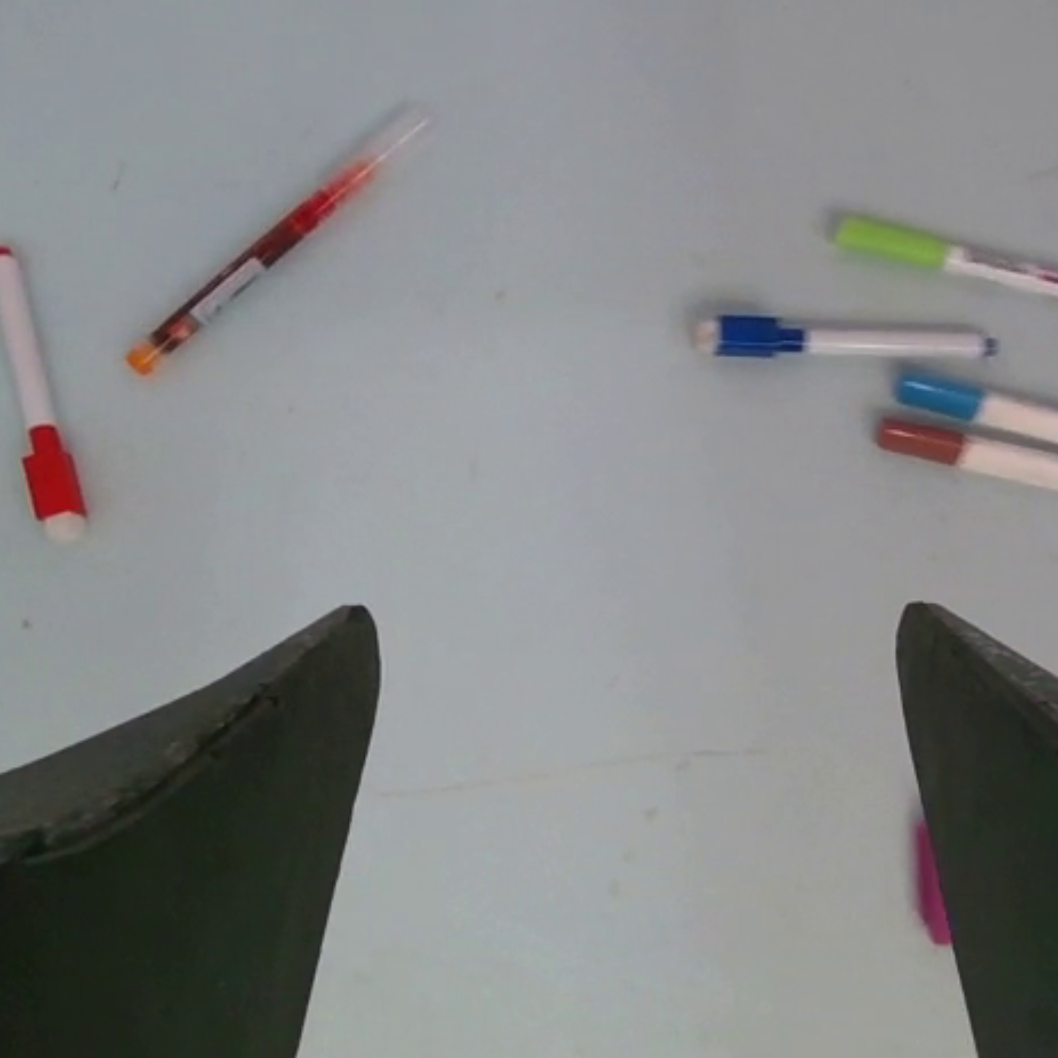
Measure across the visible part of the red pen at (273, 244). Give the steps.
Physical size ≈ 14.4 cm
Edge pixels: (132, 368), (424, 112)
Apparent size = √((424 - 132)² + (368 - 112)²) = 388 px
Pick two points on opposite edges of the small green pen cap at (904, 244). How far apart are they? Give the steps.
Physical size ≈ 4.3 cm
Edge pixels: (835, 229), (946, 254)
Apparent size = √((946 - 835)² + (254 - 229)²) = 114 px
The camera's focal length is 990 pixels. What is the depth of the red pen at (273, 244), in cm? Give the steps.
Distance = focal length · physical size / apparent size = 990 · 14.4 / 388 = 36.7 cm
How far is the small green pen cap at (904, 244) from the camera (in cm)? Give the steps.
Distance = focal length · physical size / apparent size = 990 · 4.3 / 114 = 37.3 cm
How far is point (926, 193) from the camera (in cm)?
38.2
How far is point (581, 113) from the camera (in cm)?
38.1
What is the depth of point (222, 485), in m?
0.35
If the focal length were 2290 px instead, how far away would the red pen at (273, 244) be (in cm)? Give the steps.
Distance = focal length · physical size / apparent size = 2290 · 14.4 / 388 = 85.0 cm
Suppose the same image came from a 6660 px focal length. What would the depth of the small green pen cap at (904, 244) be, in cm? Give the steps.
Distance = focal length · physical size / apparent size = 6660 · 4.3 / 114 = 251.2 cm
